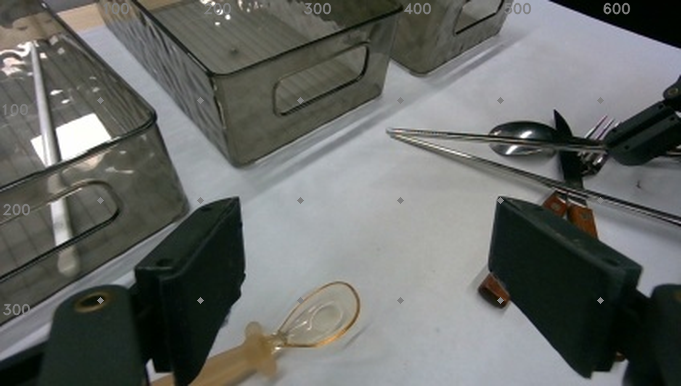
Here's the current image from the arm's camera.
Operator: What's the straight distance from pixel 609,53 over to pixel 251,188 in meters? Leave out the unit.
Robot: 0.422
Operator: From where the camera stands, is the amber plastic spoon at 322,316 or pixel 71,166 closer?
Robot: pixel 71,166
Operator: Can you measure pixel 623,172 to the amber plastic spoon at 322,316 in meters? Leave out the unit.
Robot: 0.263
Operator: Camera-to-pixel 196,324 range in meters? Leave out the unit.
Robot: 0.070
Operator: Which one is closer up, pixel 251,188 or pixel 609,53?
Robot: pixel 251,188
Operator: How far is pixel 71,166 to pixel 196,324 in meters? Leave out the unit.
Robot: 0.120
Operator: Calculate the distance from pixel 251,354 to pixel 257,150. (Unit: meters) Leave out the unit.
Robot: 0.133
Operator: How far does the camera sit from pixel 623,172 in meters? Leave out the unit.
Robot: 0.273
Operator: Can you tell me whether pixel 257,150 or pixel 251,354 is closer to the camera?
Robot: pixel 251,354
